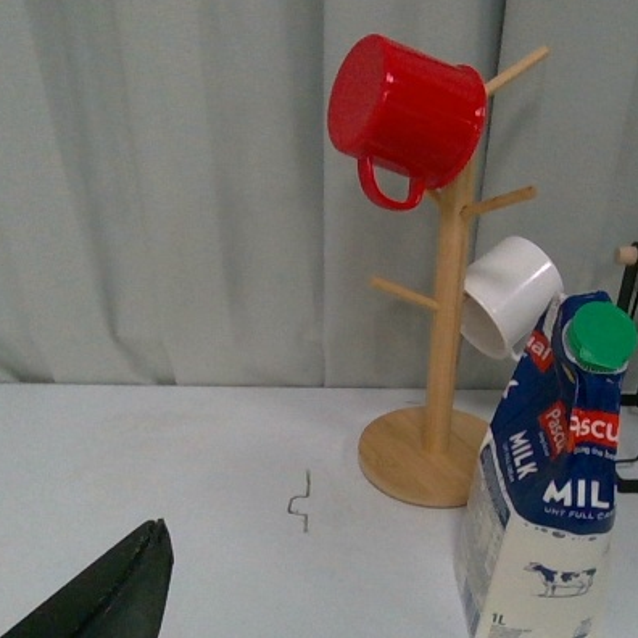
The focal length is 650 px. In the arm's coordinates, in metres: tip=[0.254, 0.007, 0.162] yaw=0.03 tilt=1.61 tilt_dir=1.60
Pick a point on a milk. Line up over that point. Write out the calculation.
Milk: pixel (545, 480)
Where the gripper would land: below the image
Error right in the image ≈ 0.081 m
Error up in the image ≈ 0.168 m
Image right, in the arm's axes = (cos(yaw), sin(yaw)) = (cos(0.03), sin(0.03)) = (1.000, 0.030)
Image up, in the arm's axes = (-sin(yaw), cos(yaw)) = (-0.030, 1.000)
Move = error right * image right + error up * image up = 0.081 * (1.000, 0.030) + 0.168 * (-0.030, 1.000) = (0.076, 0.170) m
Goal = tip + move = (0.254, 0.007) + (0.076, 0.170) = (0.330, 0.177) m
Distance to move = sqrt(0.076^2 + 0.170^2) = 0.186 m
Lined up already (within 0.02 m)? 0.186 >= 0.02, so no
